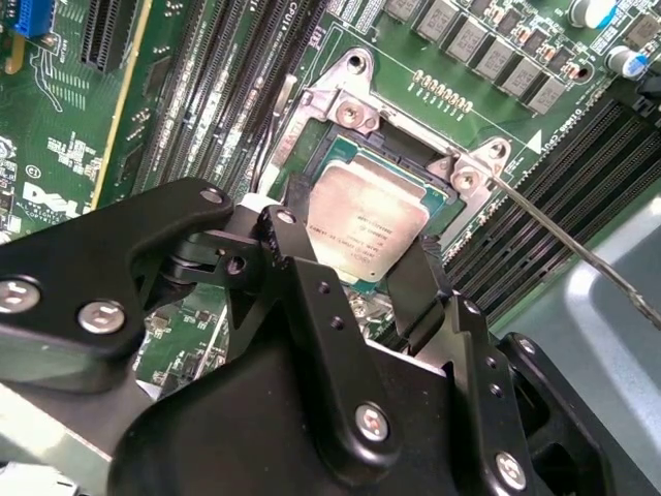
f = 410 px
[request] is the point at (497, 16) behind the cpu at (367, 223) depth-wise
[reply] no
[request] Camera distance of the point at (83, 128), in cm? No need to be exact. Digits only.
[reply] 14
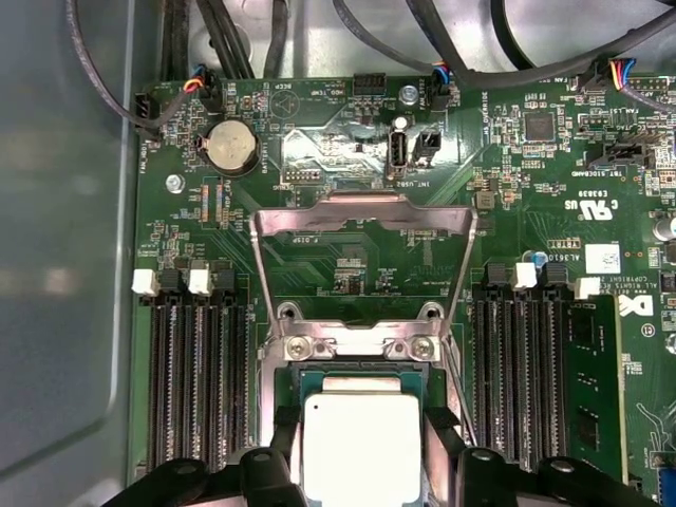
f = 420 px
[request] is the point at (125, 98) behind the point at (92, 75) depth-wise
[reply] yes
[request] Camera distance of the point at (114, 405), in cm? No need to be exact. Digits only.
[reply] 16
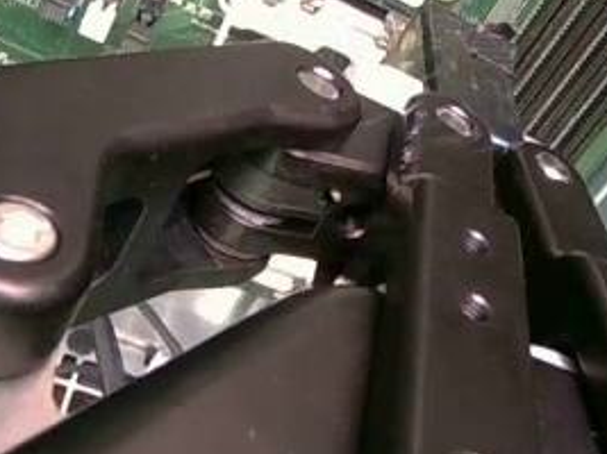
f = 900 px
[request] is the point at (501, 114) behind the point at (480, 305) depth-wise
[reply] yes
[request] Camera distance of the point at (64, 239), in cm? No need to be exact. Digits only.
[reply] 7
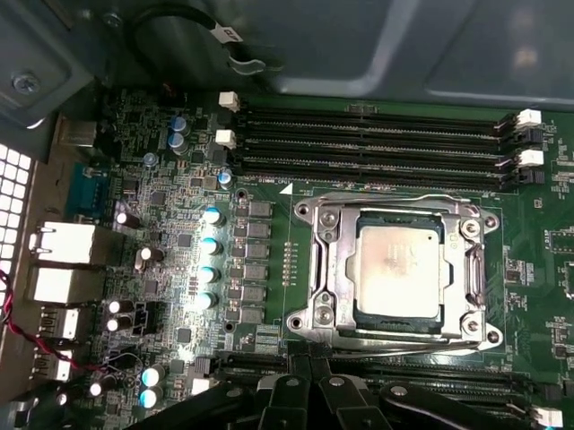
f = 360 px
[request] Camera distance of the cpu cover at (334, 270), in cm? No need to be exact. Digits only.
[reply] 17
